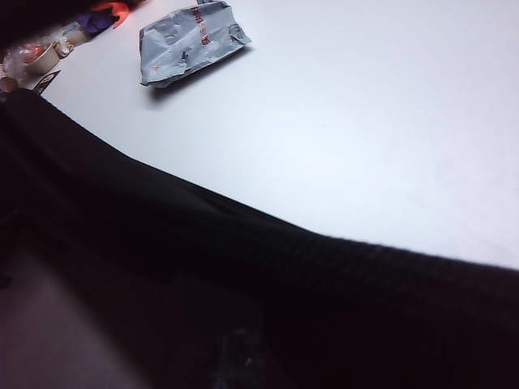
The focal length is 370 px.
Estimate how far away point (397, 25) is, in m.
0.518
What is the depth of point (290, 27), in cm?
64.9
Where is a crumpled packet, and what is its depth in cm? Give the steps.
Location: (190, 41)
Edges: (140, 62), (233, 18)
Apparent size = sqrt((233 - 140)^2 + (62 - 18)^2) = 103 px
Actual size ≈ 20.3 cm
Distance = focal length * actual size / apparent size = 370 * 20.3 / 103 = 72.9 cm
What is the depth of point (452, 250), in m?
0.303
